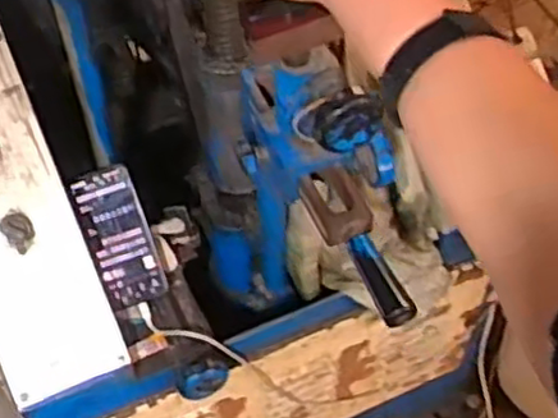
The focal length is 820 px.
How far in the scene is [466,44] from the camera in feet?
1.37

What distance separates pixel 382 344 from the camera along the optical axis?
1111 millimetres

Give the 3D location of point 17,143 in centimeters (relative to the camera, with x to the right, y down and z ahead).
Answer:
(-27.3, -6.8, 85.2)

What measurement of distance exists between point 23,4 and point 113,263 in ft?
1.17

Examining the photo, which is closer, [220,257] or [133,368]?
[133,368]

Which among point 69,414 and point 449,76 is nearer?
point 449,76

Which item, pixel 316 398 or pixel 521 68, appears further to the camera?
pixel 316 398

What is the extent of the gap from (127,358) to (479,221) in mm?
552

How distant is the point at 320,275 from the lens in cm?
100.8

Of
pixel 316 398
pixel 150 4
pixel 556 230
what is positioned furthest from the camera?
pixel 316 398

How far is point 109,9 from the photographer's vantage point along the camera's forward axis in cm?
108.3

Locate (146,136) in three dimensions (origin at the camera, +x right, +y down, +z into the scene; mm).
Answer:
(-180, -99, 1117)

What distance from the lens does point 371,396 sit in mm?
1229

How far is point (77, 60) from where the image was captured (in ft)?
2.67

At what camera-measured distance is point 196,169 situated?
3.608ft

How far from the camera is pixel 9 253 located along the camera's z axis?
2.782 feet

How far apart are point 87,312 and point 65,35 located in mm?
288

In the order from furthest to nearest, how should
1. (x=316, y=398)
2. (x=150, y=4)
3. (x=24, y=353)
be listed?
(x=316, y=398) > (x=150, y=4) > (x=24, y=353)

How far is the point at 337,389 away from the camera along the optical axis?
3.780 feet

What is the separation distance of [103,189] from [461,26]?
1.857 feet

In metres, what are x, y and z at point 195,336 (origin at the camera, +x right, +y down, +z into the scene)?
(-0.094, 0.143, 0.915)

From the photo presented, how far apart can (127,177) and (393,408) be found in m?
0.78

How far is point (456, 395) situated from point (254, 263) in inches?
22.93
